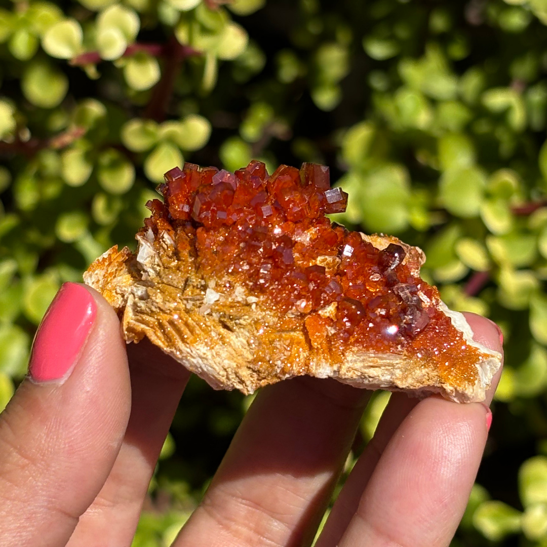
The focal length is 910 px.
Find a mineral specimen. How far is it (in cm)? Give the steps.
Pixel: (284, 289)
Opposite edges: (110, 250), (498, 358)
Span in pixels = sqrt((498 - 110)^2 + (358 - 250)^2) = 403 px
Actual span ≈ 5.8 cm
Distance = focal length * actual span / span in pixels = 910 * 5.8 / 403 = 13.1 cm
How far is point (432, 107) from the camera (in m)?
0.186
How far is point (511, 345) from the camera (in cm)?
18.0
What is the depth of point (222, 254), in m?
0.129
